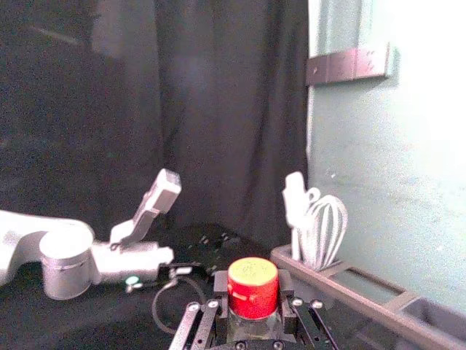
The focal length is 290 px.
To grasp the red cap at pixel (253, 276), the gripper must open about 2.4 cm.
